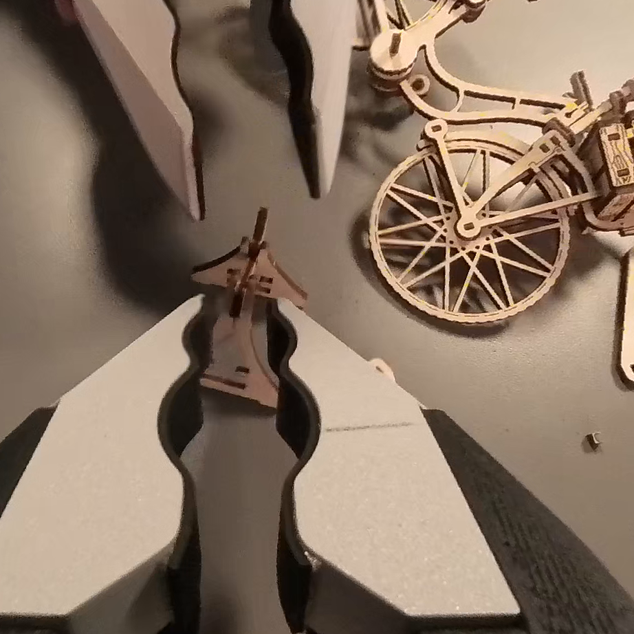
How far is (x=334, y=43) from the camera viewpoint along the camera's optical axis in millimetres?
158

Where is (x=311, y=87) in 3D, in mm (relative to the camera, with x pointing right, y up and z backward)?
(-3, 61, -156)

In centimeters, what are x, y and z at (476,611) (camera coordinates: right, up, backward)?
(1.8, -3.5, -6.5)

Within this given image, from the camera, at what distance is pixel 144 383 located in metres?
0.10

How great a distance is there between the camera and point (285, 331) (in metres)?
0.12

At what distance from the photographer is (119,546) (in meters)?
0.07

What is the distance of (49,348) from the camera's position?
16.3 centimetres

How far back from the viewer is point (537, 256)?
0.20 meters

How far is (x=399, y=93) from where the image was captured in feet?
0.72

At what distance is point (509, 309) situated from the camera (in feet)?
0.63

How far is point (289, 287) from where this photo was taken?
18.3 centimetres
